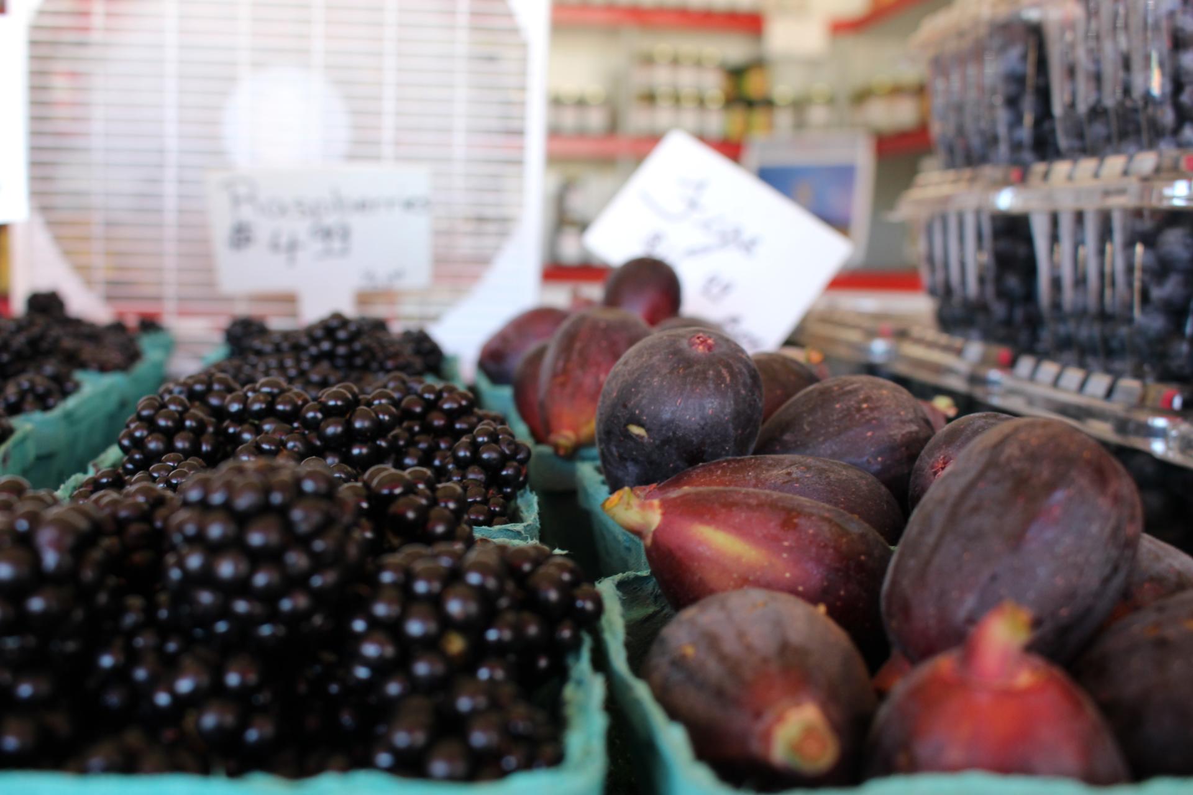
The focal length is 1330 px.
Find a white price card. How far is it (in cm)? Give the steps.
Pixel: (722, 241)
Endpoints: (624, 186), (818, 295)
Size in the image = sqrt((818 - 624)^2 + (295 - 186)^2) = 223 px
True size: about 8.1 cm
Distance from the camera = focal length * true size / size in the image = 1330 * 8.1 / 223 = 48.3 cm
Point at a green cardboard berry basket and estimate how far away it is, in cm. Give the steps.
Pixel: (498, 530)
Endpoints: (64, 481), (540, 523)
Size in the image = sqrt((540 - 64)^2 + (523 - 481)^2) = 478 px
True size: about 10.6 cm
Distance from the camera = focal length * true size / size in the image = 1330 * 10.6 / 478 = 29.5 cm
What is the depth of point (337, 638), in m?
0.22
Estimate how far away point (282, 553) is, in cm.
20.9
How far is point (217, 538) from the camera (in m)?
0.21
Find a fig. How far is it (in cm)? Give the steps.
Pixel: (761, 551)
Endpoints: (604, 505), (880, 584)
Size in the image = sqrt((880 - 604)^2 + (584 - 505)^2) = 287 px
True size: about 5.3 cm
Distance from the camera = focal length * true size / size in the image = 1330 * 5.3 / 287 = 24.6 cm
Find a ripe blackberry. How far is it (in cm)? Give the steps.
Pixel: (260, 552)
Endpoints: (172, 595), (353, 504)
Size in the image = sqrt((353 - 172)^2 + (595 - 504)^2) = 203 px
True size: about 3.2 cm
Distance from the camera = focal length * true size / size in the image = 1330 * 3.2 / 203 = 21.0 cm
